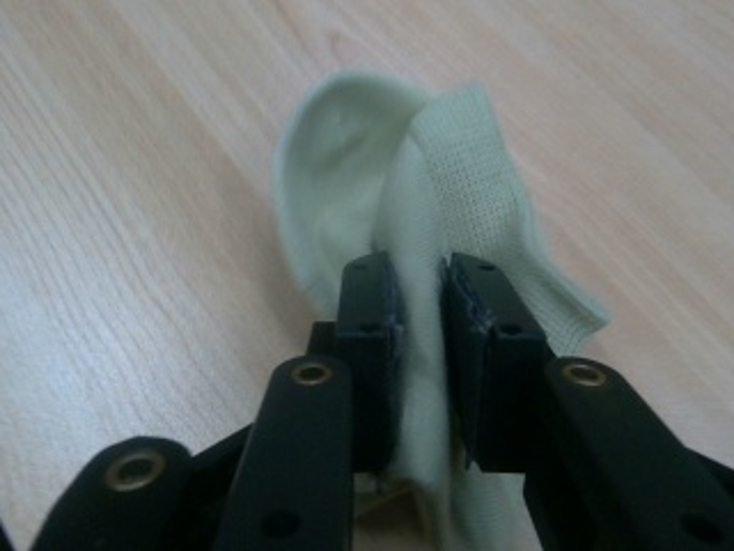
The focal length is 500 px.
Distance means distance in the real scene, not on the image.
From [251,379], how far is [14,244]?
0.064 m

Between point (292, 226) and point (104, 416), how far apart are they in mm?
56

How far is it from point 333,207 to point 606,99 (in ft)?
0.316

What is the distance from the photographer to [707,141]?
14.4 centimetres

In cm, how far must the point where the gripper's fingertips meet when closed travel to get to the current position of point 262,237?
3.7

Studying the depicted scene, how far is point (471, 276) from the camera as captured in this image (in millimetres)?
84

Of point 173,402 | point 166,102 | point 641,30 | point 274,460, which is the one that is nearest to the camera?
point 274,460

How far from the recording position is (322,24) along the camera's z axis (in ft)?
0.478

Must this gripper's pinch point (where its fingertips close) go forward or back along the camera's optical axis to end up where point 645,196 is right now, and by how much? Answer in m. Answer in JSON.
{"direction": "forward", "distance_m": 0.023}

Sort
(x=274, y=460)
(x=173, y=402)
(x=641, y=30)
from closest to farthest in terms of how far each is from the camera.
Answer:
(x=274, y=460), (x=173, y=402), (x=641, y=30)

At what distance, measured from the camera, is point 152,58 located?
0.446ft

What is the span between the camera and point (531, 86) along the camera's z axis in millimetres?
145

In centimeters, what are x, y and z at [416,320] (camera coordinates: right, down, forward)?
(0.9, 0.8, 9.0)

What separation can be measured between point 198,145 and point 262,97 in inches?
0.87

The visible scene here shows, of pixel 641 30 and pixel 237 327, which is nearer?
pixel 237 327

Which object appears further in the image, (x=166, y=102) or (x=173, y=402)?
(x=166, y=102)

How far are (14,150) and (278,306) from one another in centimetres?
7.8

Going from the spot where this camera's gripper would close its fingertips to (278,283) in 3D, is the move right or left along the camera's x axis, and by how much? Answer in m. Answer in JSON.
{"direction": "left", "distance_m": 0.028}

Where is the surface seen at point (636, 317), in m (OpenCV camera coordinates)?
(0.067, 0.011, 0.123)

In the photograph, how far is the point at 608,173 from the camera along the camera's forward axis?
0.137 metres

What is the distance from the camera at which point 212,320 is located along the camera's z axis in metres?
0.111

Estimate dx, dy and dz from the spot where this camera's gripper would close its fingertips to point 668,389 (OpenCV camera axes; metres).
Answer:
(0.062, 0.020, 0.005)

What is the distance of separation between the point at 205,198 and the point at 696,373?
0.415ft

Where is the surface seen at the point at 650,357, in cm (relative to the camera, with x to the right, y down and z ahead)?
(6.8, 2.0, 11.9)

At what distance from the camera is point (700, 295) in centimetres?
12.7

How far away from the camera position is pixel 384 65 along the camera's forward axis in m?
0.142

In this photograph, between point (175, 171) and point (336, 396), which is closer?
point (336, 396)
